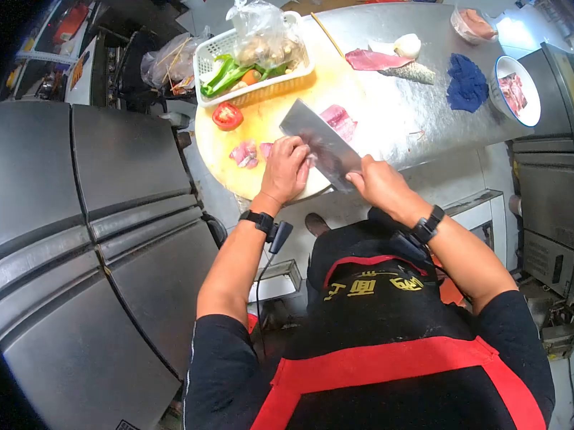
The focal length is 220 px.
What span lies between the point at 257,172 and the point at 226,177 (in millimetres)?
83

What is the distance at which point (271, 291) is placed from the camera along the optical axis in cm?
125.7

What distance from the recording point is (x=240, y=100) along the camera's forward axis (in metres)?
0.471

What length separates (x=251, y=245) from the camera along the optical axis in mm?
376

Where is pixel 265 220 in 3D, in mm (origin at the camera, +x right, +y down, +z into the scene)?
(-40, 10, 416)

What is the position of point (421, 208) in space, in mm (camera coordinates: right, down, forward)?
(208, -10, 297)

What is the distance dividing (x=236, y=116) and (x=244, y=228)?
257 millimetres

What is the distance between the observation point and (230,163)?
50.8 centimetres

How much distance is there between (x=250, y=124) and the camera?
18.86 inches

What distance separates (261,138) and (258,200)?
14.6 centimetres

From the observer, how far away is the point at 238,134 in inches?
19.22

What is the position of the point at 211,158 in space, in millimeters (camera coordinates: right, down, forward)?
(-190, -138, 514)

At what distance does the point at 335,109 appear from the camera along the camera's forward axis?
0.422 meters

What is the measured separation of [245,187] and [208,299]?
27.8 cm

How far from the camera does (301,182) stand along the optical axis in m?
0.447

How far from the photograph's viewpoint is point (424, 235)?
0.292 m
